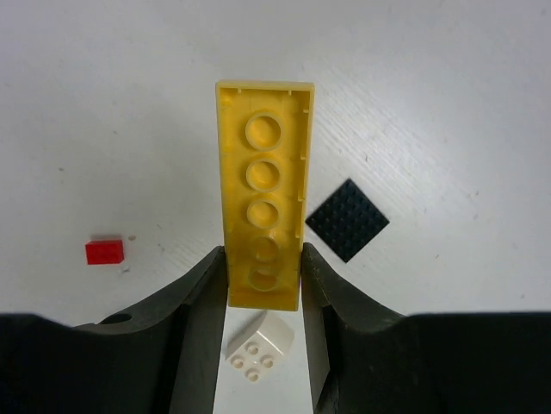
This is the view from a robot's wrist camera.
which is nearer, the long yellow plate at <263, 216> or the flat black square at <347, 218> The long yellow plate
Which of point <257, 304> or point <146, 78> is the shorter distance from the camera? Point <257, 304>
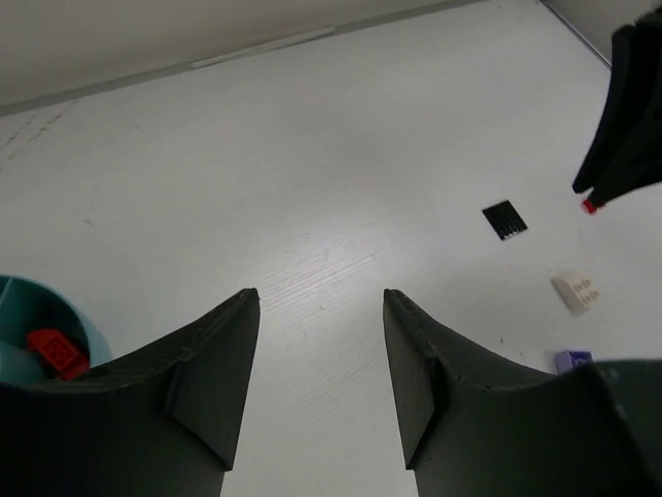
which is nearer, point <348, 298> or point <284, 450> Point <284, 450>
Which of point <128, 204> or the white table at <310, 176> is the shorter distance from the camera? Point <128, 204>
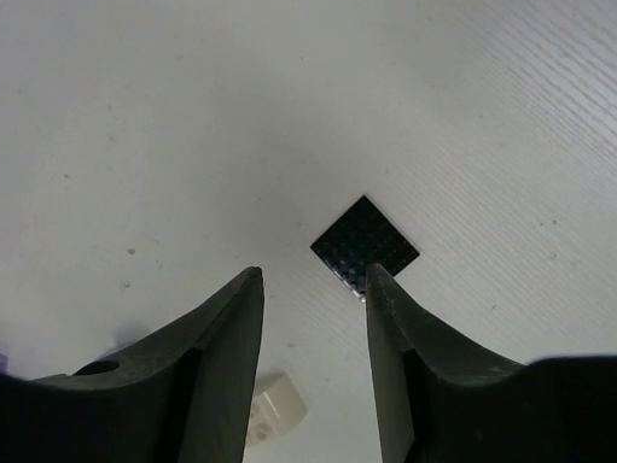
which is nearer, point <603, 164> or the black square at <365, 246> Point <603, 164>
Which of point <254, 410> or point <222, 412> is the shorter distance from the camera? Point <222, 412>
